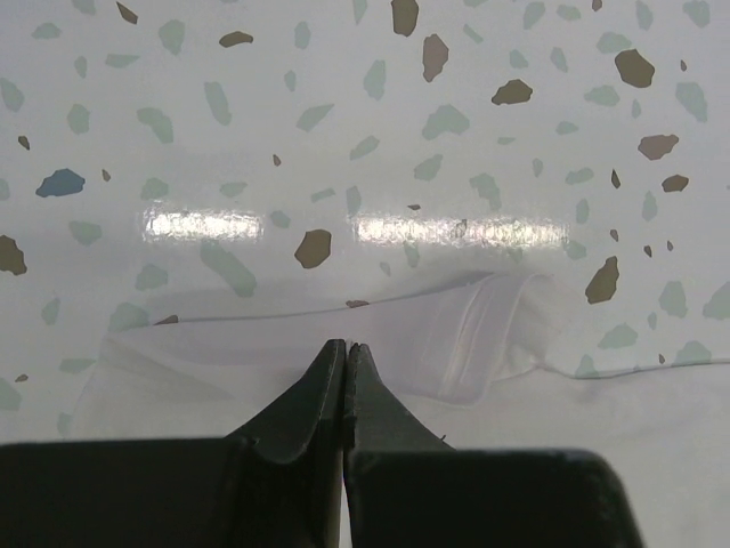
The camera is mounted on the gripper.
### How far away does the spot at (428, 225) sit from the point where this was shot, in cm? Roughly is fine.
Close to 20 cm.

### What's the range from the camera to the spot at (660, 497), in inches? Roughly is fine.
I'd estimate 9 in.

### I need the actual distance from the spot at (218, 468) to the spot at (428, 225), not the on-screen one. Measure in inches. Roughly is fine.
About 7 in apart.

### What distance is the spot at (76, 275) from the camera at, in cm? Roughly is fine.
I'd say 19 cm.

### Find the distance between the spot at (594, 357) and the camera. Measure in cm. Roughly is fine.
About 22 cm from the camera.

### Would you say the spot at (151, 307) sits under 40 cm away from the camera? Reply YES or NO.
YES

